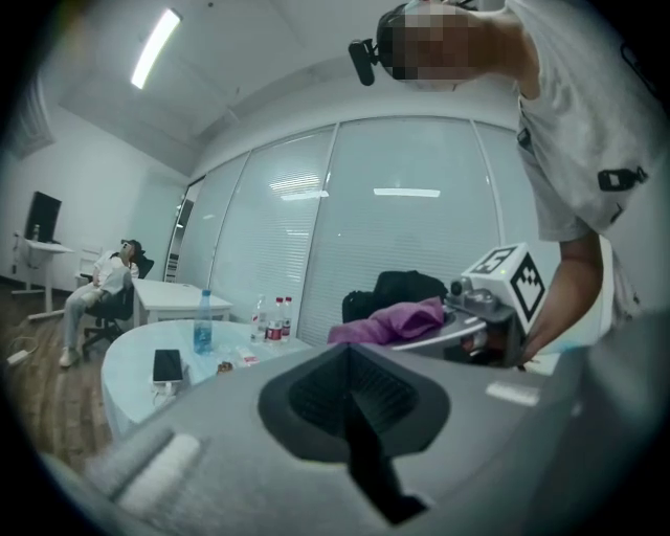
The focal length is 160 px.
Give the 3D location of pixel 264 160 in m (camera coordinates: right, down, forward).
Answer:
(-0.779, -1.105, 1.371)

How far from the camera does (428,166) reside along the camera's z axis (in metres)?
0.837

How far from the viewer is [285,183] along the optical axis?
3.900 ft

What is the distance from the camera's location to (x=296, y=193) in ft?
3.696

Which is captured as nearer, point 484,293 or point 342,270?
point 484,293

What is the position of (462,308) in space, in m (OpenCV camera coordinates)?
(0.145, 0.049, 0.156)

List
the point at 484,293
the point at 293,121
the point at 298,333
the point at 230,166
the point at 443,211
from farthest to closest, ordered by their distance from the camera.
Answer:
1. the point at 230,166
2. the point at 293,121
3. the point at 298,333
4. the point at 443,211
5. the point at 484,293

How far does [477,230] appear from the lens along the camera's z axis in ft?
2.297

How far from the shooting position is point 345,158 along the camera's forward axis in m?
1.040

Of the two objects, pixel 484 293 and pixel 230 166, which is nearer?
pixel 484 293

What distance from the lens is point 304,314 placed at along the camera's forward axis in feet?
3.105

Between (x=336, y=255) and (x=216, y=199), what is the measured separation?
1809mm

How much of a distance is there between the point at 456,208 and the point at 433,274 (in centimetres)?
41.6

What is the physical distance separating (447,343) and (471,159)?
127.5 cm

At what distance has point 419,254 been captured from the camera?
2.598 ft

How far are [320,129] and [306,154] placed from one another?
1.085 feet

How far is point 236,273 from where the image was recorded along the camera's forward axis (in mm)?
1213
